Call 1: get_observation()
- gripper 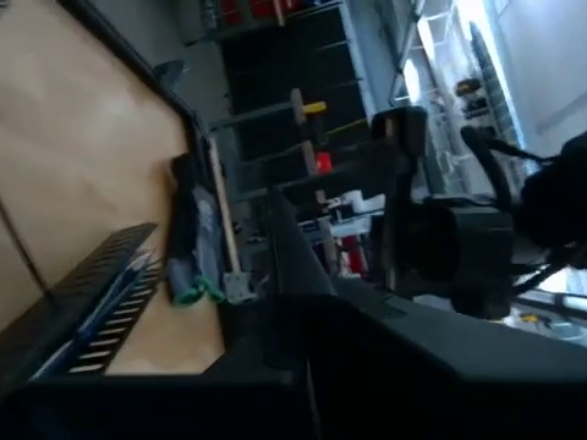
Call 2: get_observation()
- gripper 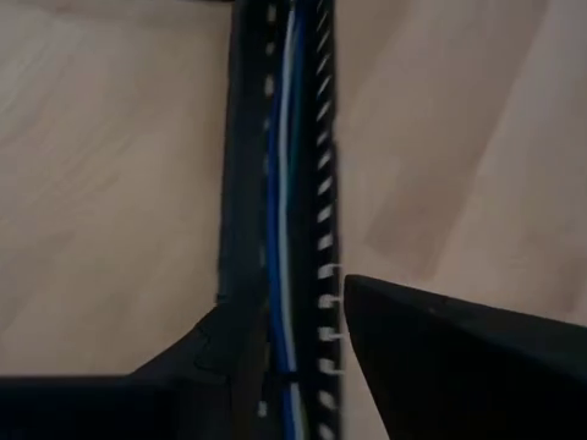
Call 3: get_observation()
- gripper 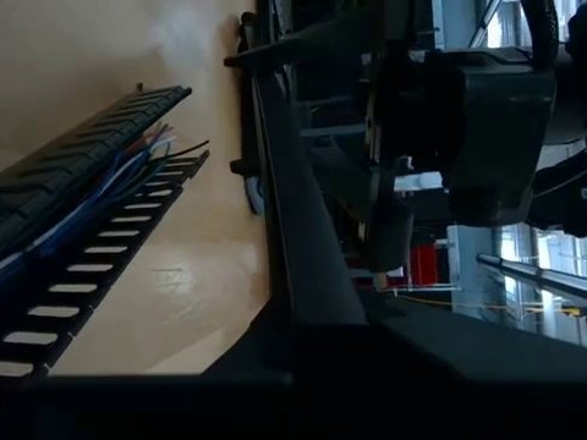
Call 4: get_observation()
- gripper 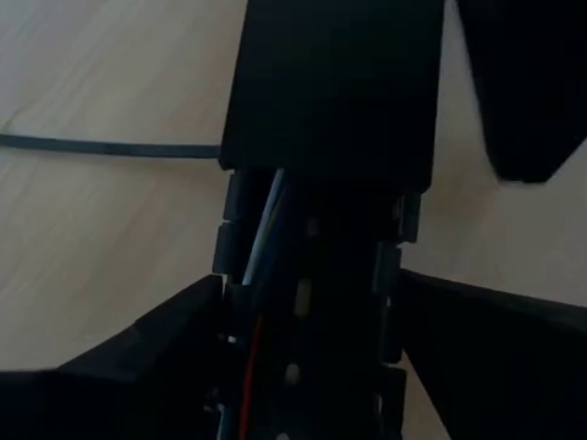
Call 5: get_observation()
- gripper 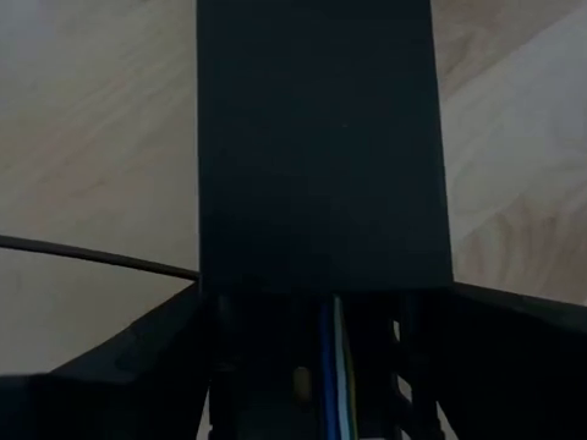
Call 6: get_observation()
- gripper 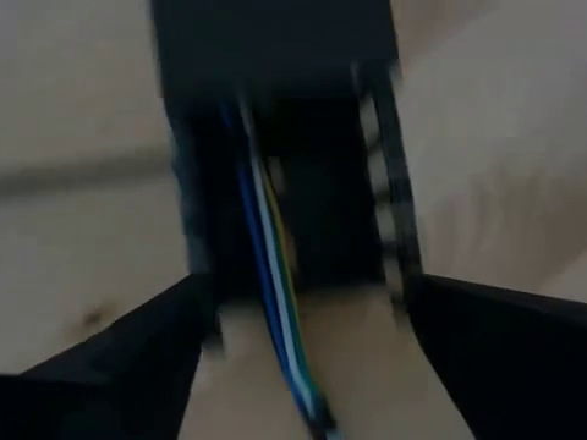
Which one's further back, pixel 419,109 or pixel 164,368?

pixel 419,109

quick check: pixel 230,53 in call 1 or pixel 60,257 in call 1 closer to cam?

pixel 60,257 in call 1

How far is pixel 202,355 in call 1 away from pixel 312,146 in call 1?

90.4 inches

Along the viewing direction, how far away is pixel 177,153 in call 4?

5.8 inches

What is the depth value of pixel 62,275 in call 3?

6.8 inches

